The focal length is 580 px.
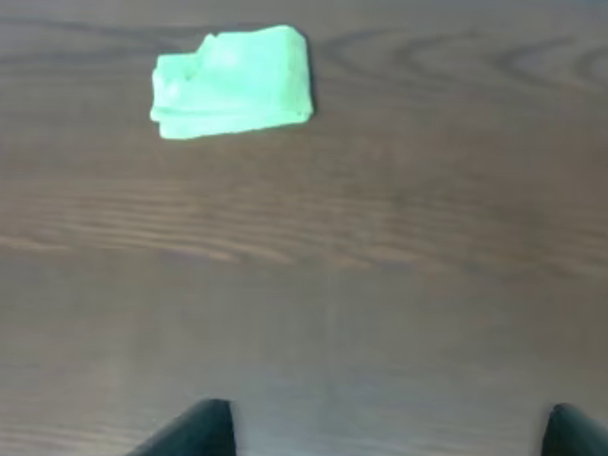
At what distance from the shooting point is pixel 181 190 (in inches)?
24.34

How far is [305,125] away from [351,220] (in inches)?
4.83

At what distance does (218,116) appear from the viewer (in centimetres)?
62.5

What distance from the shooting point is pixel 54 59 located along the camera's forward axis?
699 millimetres

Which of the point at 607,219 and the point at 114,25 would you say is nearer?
the point at 607,219

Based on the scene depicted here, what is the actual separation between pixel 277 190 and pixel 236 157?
60 millimetres

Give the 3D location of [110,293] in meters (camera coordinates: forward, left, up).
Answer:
(0.586, 0.184, -0.064)

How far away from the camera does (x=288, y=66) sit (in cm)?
61.6

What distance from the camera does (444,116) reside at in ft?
2.014

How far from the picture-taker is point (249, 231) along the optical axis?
1.943 ft

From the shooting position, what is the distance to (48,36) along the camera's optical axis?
2.339ft

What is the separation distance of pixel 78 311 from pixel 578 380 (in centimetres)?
47.6

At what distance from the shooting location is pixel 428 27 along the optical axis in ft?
2.160

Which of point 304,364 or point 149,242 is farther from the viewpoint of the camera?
point 149,242

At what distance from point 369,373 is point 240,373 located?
0.119 metres

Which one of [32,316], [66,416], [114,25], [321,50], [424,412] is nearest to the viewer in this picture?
[424,412]

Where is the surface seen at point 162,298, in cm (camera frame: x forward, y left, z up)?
(57.8, 13.4, -6.8)

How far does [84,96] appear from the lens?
26.59 inches

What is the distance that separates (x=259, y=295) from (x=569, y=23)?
1.547 feet

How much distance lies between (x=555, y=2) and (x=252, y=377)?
546mm

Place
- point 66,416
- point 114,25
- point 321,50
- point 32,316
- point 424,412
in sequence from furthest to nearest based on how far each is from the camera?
point 114,25
point 321,50
point 32,316
point 66,416
point 424,412

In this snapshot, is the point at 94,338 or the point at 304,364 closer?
the point at 304,364

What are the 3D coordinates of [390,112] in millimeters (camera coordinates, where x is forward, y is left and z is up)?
(622, -96, 126)
